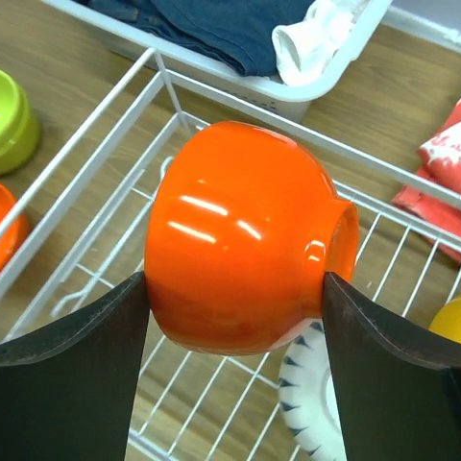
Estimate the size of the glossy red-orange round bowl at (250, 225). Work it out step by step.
Real size: about 9.4 cm
Edges: (233, 354), (270, 131)
Size in the image = sqrt((270 - 233)^2 + (354 - 131)^2) = 226 px
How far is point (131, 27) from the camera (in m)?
0.34
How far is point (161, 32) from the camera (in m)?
0.34
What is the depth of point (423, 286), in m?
0.35
